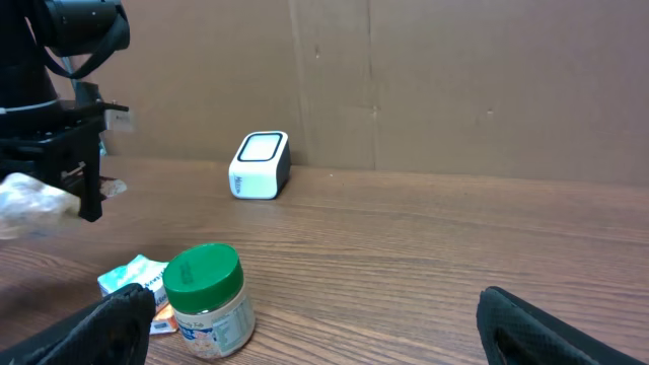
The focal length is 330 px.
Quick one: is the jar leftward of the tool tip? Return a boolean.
true
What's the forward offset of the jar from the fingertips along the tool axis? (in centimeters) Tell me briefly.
13.8 cm from the fingertips.
